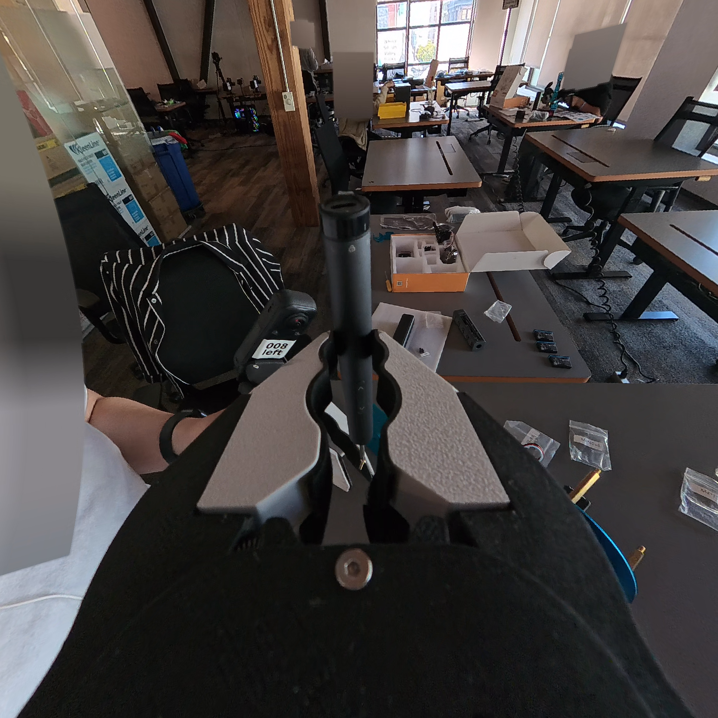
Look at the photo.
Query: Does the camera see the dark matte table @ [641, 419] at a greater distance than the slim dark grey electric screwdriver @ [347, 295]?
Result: yes
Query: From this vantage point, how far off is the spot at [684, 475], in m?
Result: ~0.335 meters
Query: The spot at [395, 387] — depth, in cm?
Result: ~9.8 centimeters
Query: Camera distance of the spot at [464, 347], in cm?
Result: ~98.0 centimeters
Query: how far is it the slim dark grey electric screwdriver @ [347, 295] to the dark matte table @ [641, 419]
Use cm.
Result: ~46.8 centimeters
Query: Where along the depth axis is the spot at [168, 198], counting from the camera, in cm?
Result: ~318.8 centimeters
